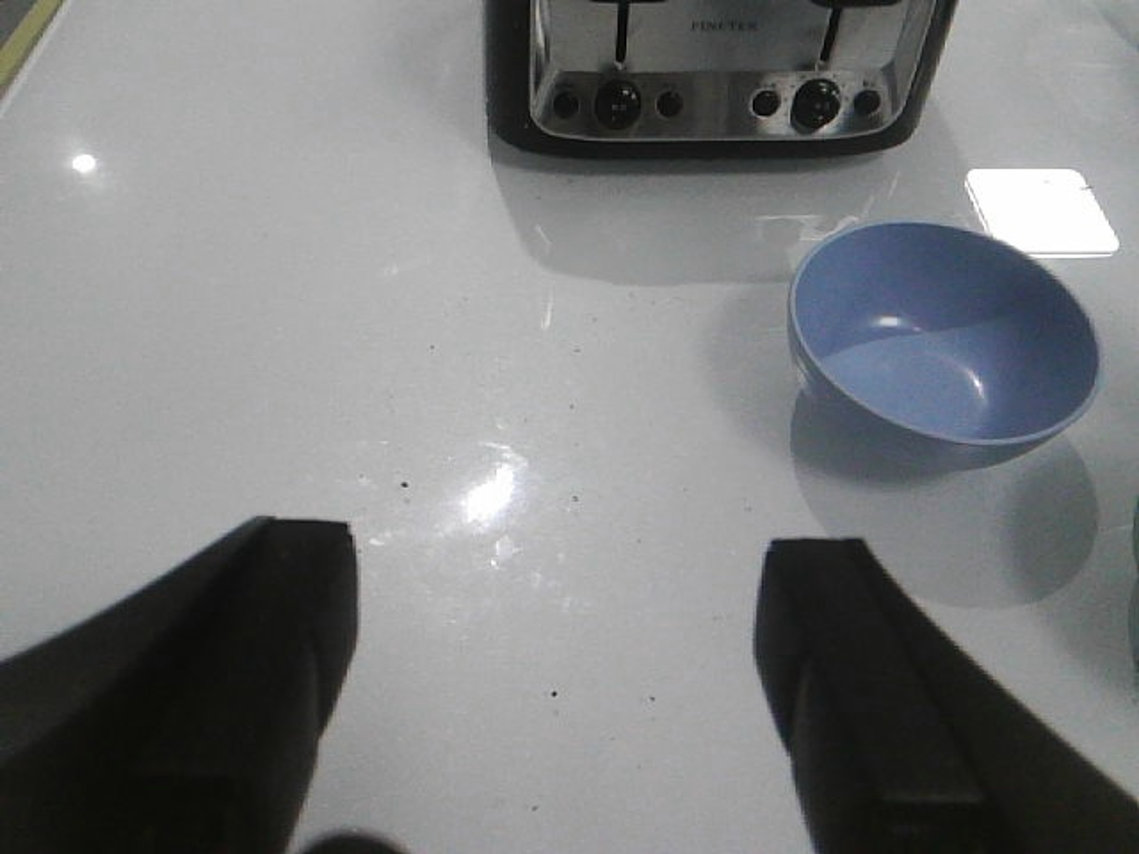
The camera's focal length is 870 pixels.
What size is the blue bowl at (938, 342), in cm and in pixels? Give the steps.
True size ~ 13.3 cm
Opposite edges: (791, 346), (1097, 346)
Size in the image = 1097 - 791 = 306 px
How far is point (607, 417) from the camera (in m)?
0.425
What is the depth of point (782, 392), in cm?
43.7
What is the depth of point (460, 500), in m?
0.394
